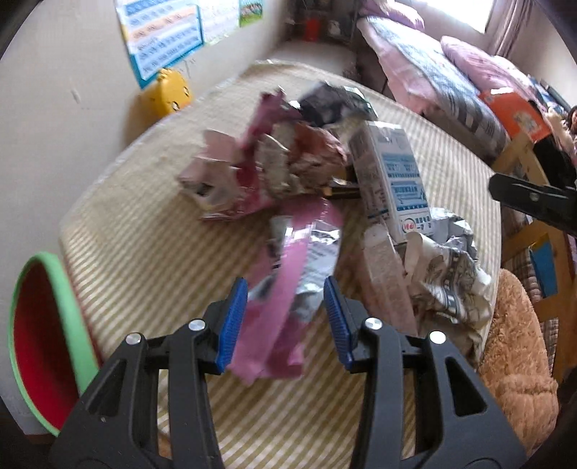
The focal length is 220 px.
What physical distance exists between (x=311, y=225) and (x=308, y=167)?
44 millimetres

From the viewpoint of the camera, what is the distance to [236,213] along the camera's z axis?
0.640 feet

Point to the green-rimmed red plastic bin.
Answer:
(40, 346)

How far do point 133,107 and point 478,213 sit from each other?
79.5 centimetres

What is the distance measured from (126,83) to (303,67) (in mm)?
458

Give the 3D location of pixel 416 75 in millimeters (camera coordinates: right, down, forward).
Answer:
(334, -390, 400)

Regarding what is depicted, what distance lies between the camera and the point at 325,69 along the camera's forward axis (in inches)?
51.75

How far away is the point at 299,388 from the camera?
14.0 cm

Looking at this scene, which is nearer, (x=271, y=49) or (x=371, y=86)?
(x=371, y=86)

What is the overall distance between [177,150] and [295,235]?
0.663ft

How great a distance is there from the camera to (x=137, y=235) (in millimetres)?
192

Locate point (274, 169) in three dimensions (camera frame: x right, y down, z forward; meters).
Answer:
(-0.010, -0.043, 0.165)

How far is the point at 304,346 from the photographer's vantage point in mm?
157

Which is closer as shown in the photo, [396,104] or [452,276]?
[452,276]

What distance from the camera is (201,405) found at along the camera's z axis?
0.135 ft

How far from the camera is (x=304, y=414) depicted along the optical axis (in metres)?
0.13

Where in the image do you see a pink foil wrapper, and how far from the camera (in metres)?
(289,289), 0.126 metres

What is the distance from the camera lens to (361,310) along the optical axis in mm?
85

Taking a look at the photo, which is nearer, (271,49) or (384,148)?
(384,148)
